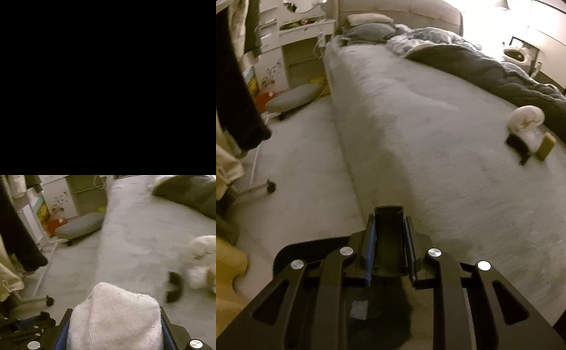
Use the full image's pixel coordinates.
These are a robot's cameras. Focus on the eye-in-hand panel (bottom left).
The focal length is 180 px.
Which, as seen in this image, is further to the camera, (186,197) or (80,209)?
(80,209)

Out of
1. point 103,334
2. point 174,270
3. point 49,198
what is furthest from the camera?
point 49,198

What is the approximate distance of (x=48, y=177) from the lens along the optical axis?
1.52 metres

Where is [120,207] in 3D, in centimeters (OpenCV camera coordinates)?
(4.4, -20.0, 61.9)

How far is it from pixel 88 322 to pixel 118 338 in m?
0.02

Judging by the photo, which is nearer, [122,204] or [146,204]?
[146,204]

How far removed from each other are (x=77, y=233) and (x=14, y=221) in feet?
2.69

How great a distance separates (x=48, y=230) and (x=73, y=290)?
2.946 feet

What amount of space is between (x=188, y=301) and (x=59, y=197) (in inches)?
67.28

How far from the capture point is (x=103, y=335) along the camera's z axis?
0.09 m

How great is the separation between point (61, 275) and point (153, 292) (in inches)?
37.45

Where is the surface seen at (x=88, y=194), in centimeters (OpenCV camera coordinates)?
(-21.7, -73.3, 179.4)

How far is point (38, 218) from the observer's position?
5.006 ft

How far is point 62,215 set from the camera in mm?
1764

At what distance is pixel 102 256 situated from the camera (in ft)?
1.31

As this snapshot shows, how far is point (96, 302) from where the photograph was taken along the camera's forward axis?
4.00 inches

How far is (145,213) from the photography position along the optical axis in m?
0.51

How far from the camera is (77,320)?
0.324ft

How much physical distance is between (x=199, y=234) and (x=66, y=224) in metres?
1.37

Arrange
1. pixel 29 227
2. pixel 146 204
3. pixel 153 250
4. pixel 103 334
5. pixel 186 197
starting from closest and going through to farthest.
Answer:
pixel 103 334, pixel 153 250, pixel 186 197, pixel 146 204, pixel 29 227

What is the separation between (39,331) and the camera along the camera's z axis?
8.12 inches

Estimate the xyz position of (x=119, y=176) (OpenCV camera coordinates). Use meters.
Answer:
(0.079, -0.599, 1.121)
